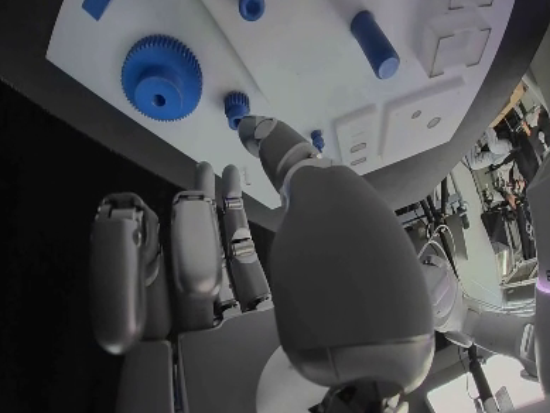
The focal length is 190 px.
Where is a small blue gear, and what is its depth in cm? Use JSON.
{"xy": [160, 77], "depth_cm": 9.6}
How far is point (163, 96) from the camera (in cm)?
10.7
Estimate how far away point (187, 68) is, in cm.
10.5
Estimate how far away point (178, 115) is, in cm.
12.6
